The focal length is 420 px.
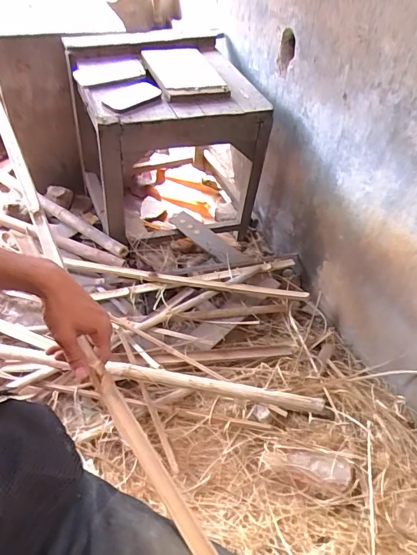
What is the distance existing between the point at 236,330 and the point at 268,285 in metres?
0.15

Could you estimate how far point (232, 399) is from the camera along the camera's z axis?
3.061 feet

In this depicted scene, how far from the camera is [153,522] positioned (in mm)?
447

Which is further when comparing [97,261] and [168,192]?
[168,192]

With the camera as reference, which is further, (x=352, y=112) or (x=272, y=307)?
(x=272, y=307)

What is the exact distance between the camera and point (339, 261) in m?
1.04

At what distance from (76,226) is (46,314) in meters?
0.76

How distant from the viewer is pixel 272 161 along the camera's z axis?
4.015ft

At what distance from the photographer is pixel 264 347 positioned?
1029 millimetres

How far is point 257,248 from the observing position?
1.29 metres

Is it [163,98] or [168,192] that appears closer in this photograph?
[163,98]

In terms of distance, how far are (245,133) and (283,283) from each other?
15.26 inches

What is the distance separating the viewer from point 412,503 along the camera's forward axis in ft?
2.50

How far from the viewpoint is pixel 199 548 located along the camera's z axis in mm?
431

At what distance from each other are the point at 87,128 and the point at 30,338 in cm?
63.8

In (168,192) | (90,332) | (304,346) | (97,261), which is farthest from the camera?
(168,192)

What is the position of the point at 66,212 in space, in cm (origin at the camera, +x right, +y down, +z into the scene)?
(-42.2, -19.2, 125.6)

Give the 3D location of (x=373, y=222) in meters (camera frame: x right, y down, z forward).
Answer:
(0.348, -0.115, 0.888)

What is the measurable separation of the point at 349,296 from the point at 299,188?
1.024ft

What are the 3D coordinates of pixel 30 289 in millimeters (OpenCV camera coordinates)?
(-219, 15, 523)

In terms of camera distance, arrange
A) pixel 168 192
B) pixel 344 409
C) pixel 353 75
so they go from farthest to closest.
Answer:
pixel 168 192, pixel 344 409, pixel 353 75

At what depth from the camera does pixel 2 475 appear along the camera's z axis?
1.217ft

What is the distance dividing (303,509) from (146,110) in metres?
0.91
